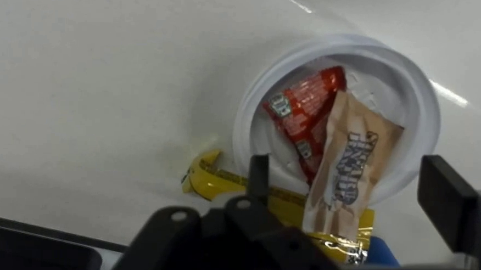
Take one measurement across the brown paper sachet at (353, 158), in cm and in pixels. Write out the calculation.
Actual size: about 5.8 cm
Edge pixels: (328, 233), (370, 110)
Apparent size = sqrt((370 - 328)^2 + (233 - 110)^2) = 130 px
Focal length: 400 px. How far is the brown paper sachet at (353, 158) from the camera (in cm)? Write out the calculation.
Distance from the camera = focal length * actual size / apparent size = 400 * 5.8 / 130 = 17.8 cm
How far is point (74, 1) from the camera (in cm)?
15.0
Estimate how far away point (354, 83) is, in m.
0.174
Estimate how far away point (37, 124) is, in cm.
16.7
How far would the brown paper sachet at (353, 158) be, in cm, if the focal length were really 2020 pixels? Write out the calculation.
Distance from the camera = focal length * actual size / apparent size = 2020 * 5.8 / 130 = 90.1 cm
